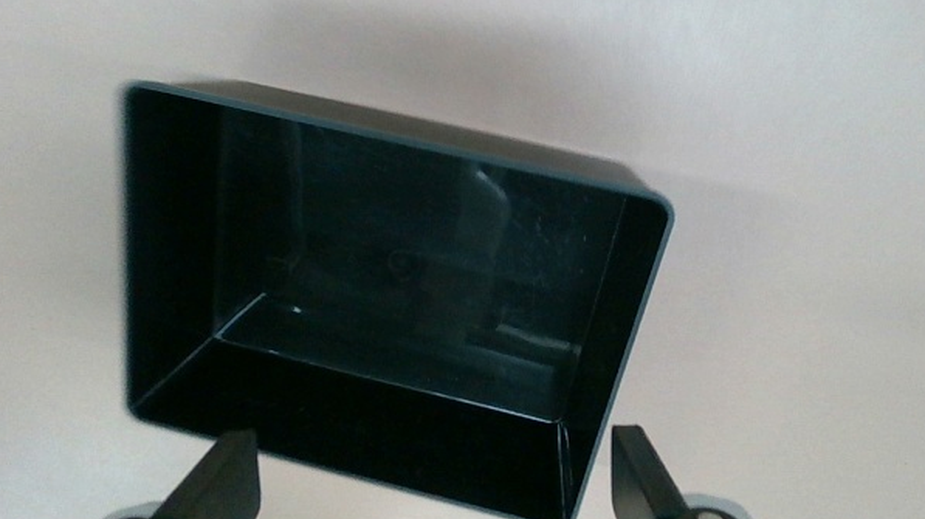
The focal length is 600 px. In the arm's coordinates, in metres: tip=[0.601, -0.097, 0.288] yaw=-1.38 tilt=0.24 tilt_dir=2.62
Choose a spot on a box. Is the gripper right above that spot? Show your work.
Box: pixel (403, 298)
Spot straight below the gripper: (517, 188)
Offset right in the image: about -0.089 m
Offset up in the image: about -0.093 m
Image right, in the arm's axes = (cos(yaw), sin(yaw)) = (cos(-1.38), sin(-1.38)) = (0.190, -0.982)
Image up, in the arm's axes = (-sin(yaw), cos(yaw)) = (0.982, 0.190)
Move = offset right * image right + offset up * image up = -0.089 * (0.190, -0.982) + (-0.093) * (0.982, 0.190) = (-0.108, 0.070) m
New position = tip + move = (0.601, -0.097) + (-0.108, 0.070) = (0.493, -0.027) m
Length of the move = sqrt((-0.108)^2 + 0.070^2) = 0.129 m
Lined up (within 0.02 m)? 0.129 >= 0.02, so no
